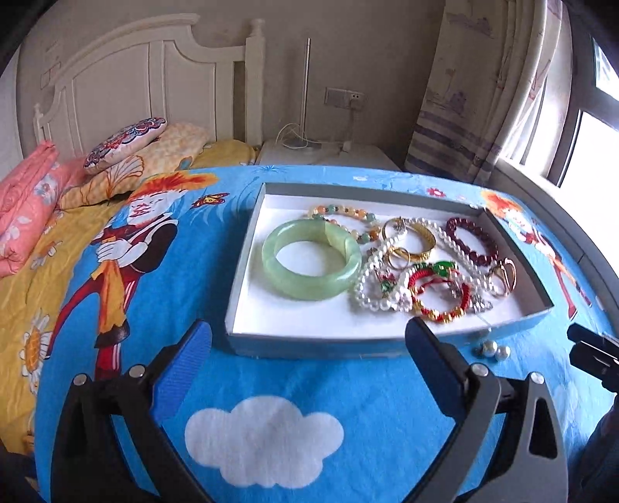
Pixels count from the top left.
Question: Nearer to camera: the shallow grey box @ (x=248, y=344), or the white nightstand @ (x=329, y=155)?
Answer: the shallow grey box

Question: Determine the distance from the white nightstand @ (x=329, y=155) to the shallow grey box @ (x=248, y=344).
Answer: 819 mm

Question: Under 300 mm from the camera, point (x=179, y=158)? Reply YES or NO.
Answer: NO

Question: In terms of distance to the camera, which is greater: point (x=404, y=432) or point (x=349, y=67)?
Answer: point (x=349, y=67)

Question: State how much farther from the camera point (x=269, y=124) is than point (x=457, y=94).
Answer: 353 mm

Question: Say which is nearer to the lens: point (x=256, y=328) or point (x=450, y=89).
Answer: point (x=256, y=328)

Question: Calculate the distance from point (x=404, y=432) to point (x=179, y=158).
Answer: 835 mm

